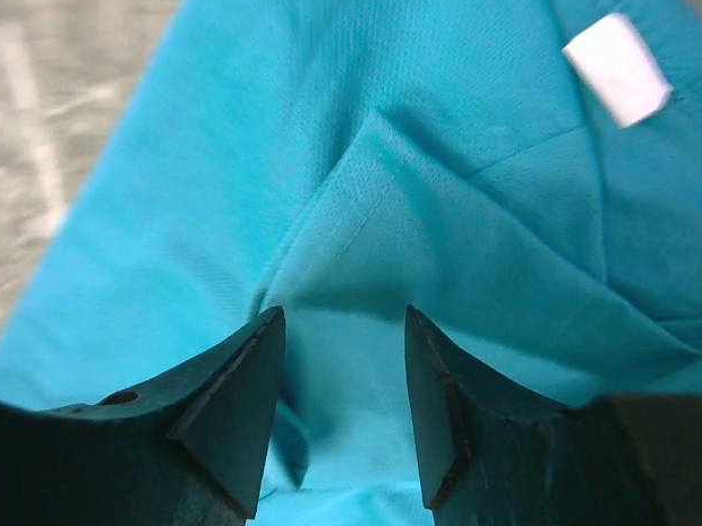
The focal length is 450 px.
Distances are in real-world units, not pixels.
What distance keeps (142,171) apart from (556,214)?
148mm

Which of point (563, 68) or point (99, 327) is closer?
point (563, 68)

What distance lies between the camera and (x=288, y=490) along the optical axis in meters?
0.20

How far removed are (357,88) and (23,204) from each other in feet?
0.54

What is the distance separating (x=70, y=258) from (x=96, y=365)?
2.17 inches

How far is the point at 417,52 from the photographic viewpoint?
12.3cm

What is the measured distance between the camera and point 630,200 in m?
0.12

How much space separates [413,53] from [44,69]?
0.14 meters

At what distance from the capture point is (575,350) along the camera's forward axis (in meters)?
0.14

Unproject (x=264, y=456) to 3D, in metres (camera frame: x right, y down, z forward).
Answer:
(-0.024, 0.053, 0.121)

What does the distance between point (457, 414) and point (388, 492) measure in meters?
0.13

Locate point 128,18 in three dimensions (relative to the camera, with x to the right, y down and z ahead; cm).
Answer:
(-7.4, -8.1, 14.7)

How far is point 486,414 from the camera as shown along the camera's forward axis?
0.06 metres

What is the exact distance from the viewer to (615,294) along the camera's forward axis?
0.13 metres

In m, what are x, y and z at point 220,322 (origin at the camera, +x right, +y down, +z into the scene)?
(-0.055, 0.025, 0.187)

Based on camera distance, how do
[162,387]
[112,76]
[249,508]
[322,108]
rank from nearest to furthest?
1. [162,387]
2. [249,508]
3. [322,108]
4. [112,76]

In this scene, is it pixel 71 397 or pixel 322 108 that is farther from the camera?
pixel 71 397

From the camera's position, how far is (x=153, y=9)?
0.14 meters

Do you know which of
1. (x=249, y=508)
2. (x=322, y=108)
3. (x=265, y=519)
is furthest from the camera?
(x=265, y=519)

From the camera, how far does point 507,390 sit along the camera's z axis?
0.08 m

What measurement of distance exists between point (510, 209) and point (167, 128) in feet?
0.39

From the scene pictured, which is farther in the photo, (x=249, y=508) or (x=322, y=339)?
(x=322, y=339)

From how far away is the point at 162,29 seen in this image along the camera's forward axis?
0.14 m
